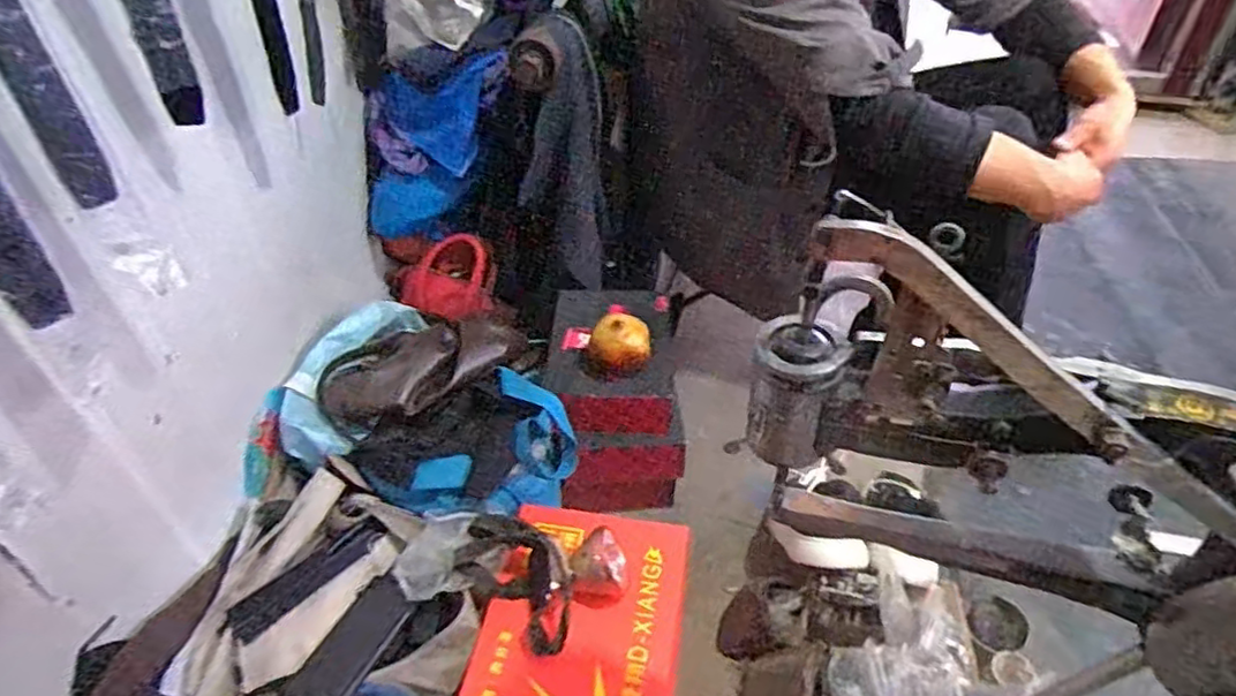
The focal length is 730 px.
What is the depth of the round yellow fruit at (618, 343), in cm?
93.1
